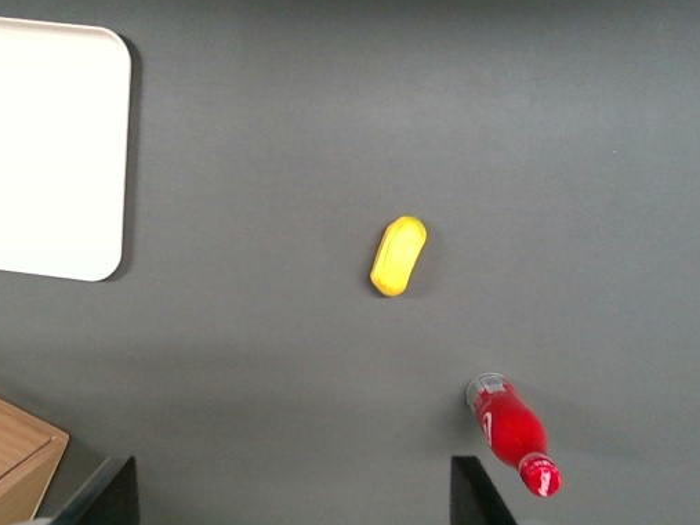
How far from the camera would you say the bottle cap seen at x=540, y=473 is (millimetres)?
The camera is separated from the bottle cap seen at x=540, y=473 by 412 mm.
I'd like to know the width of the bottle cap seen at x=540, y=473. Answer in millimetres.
The span of the bottle cap seen at x=540, y=473 from edge to edge is 28 mm.
